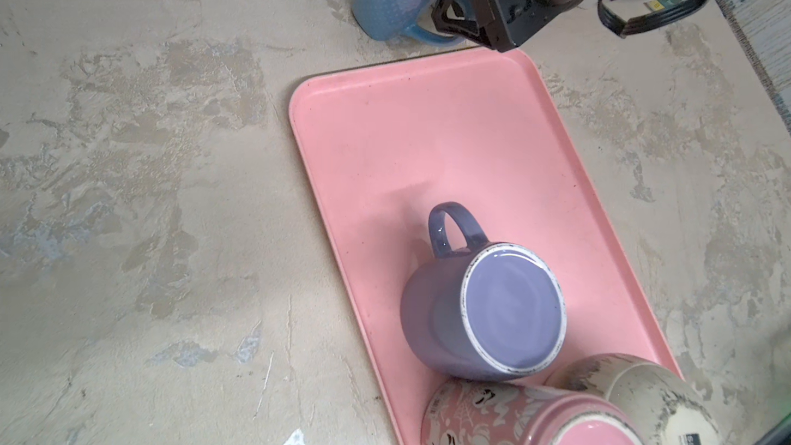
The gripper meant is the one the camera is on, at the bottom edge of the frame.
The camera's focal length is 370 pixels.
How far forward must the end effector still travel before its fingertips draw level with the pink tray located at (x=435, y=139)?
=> 0.279 meters
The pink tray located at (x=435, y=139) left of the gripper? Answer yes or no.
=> no
